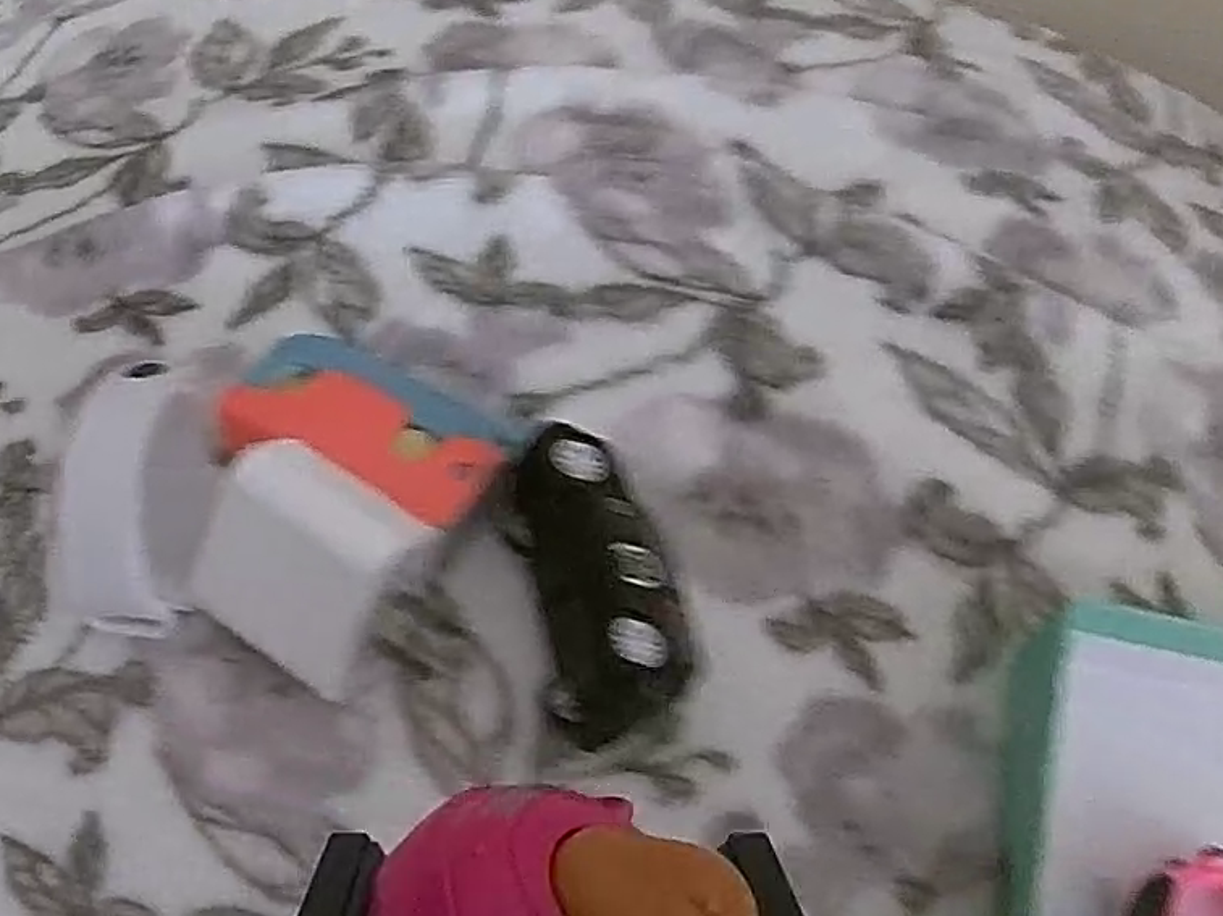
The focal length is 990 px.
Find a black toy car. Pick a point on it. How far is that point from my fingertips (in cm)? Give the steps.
Where the fingertips would meet: at (537, 866), depth ≈ 13.1 cm
Black toy car: at (592, 551), depth ≈ 21.1 cm
Forward = object depth - fingertip depth = 21.1 - 13.1 = 8.0 cm
Right of the fingertips ≈ 1.2 cm
Down from the fingertips ≈ -4.7 cm
Total distance = √(forward² + right² + down²) = √(8.0² + 1.2² + (-4.7)²) = 9.4 cm
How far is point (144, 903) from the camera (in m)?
0.208
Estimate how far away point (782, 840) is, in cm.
21.6
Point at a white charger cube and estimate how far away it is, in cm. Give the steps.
Position in the image: (296, 566)
Edge pixels: (247, 642), (352, 478)
Span in pixels = √((352 - 247)² + (642 - 478)²) = 195 px
Actual span ≈ 4.3 cm
Depth = focal length · actual span / span in pixels = 990 · 4.3 / 195 = 21.8 cm
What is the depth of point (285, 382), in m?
0.238
